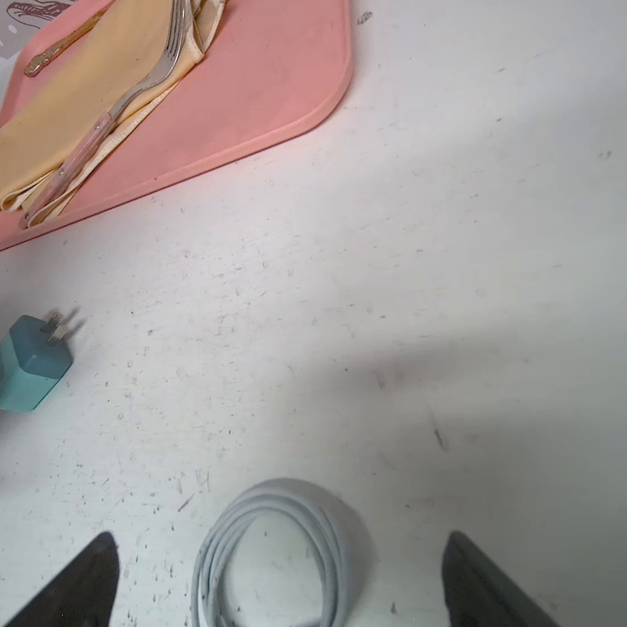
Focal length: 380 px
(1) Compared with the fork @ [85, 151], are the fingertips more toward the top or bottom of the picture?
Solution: bottom
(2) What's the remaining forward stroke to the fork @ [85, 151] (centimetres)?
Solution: 26.8 cm
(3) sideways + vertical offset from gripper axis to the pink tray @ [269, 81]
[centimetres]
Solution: 0.9 cm left / 11.5 cm up
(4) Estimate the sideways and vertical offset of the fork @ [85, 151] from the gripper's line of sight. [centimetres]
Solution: 15.7 cm left / 7.5 cm up
